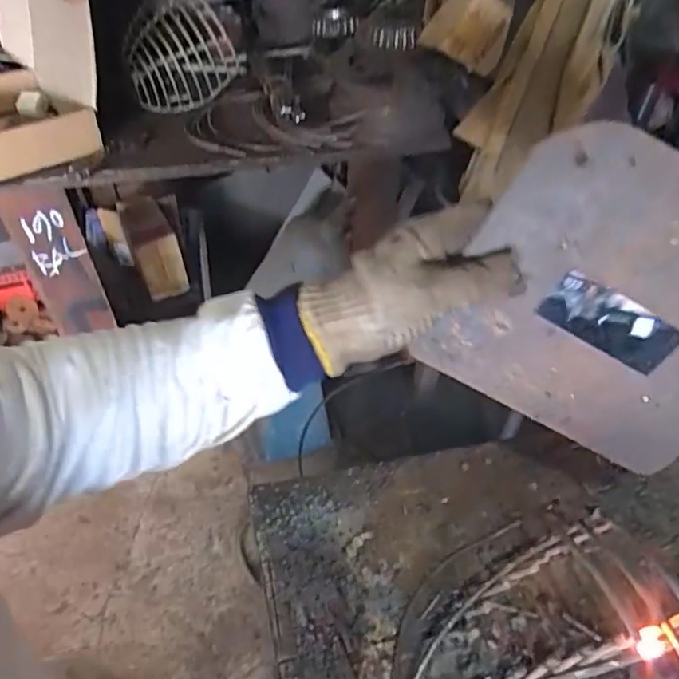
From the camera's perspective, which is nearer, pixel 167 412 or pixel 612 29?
pixel 167 412

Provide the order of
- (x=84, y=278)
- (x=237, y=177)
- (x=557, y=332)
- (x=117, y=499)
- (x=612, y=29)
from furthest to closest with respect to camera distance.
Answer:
(x=237, y=177) → (x=117, y=499) → (x=84, y=278) → (x=612, y=29) → (x=557, y=332)

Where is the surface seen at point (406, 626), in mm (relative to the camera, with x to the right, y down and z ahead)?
(52, 226, 438)

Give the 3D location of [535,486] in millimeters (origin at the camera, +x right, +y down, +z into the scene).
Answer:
(177, 135, 519)

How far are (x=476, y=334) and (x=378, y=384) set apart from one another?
1208mm

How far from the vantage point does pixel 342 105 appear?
1200mm

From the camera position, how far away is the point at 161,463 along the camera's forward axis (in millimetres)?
372

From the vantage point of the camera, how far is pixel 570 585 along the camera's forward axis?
46.7 centimetres

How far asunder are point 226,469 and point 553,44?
3.805ft

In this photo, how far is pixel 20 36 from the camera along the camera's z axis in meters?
1.166

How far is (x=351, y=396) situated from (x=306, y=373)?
4.075ft

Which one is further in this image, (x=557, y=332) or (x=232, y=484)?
(x=232, y=484)

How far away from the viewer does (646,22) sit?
4.117 ft

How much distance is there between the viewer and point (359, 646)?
424mm

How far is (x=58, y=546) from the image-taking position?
1.341 m

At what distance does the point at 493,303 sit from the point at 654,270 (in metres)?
0.097

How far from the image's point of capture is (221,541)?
4.557 feet

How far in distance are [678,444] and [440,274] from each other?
8.78 inches

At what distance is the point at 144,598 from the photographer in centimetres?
126.6

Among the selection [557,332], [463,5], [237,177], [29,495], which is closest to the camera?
[29,495]

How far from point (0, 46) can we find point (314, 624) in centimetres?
132.7

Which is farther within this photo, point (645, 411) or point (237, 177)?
point (237, 177)

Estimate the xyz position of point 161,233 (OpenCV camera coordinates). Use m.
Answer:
(-0.466, -0.270, 1.513)
